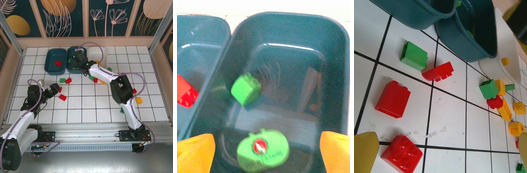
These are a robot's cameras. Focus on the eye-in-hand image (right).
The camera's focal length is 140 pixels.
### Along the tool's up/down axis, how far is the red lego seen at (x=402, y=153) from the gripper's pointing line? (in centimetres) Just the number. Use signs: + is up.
-7

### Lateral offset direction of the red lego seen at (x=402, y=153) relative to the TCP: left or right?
left

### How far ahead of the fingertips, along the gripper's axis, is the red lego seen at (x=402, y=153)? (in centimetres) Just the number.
5

